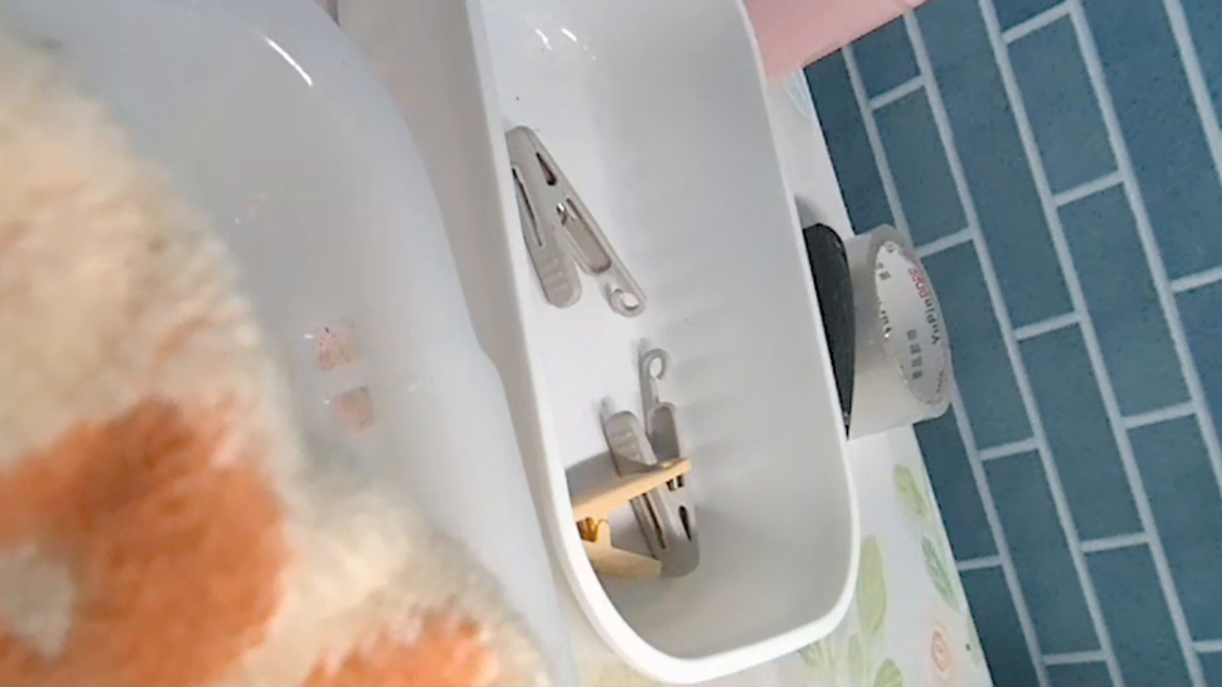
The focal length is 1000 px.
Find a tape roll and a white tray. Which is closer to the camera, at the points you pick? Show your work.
Tape roll: at (898, 318), depth ≈ 48.6 cm
White tray: at (539, 0), depth ≈ 36.6 cm
Depths: 36.6 < 48.6
Closer to the camera: white tray
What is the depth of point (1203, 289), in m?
0.537
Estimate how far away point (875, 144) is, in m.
0.624
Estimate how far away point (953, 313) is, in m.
0.619
